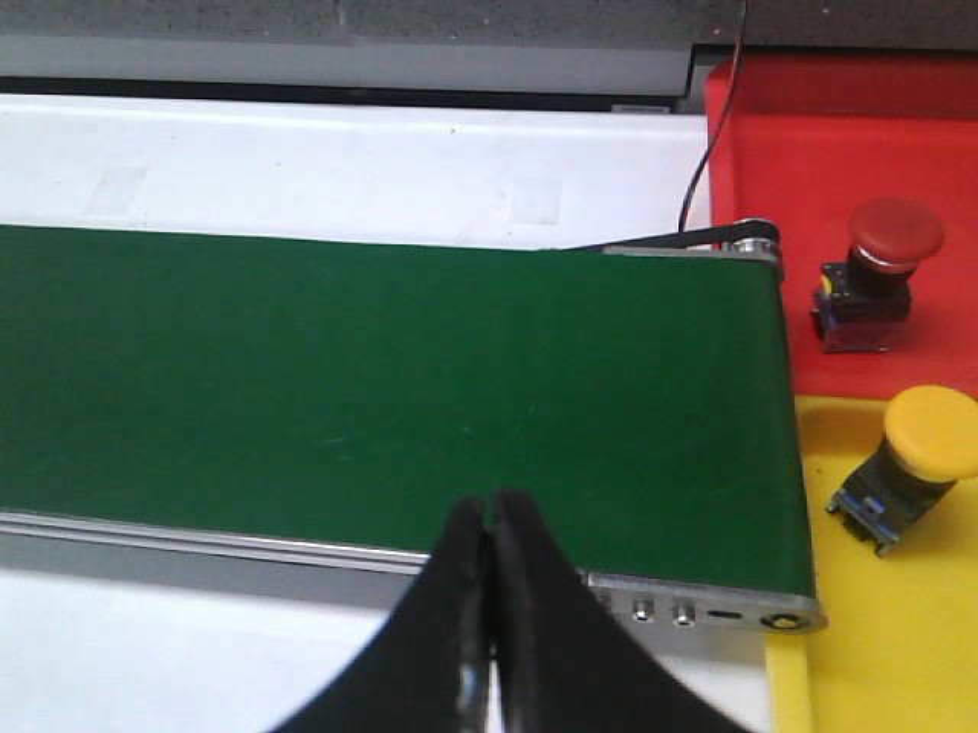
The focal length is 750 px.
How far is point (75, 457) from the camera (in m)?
0.306
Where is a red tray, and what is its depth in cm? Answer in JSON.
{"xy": [827, 133], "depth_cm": 48.0}
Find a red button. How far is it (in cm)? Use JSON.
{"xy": [897, 232], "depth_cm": 32.8}
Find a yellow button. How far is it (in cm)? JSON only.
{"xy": [928, 420], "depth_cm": 27.6}
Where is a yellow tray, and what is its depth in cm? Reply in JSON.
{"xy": [891, 668], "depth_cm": 29.8}
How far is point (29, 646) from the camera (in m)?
0.334
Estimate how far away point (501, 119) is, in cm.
51.9
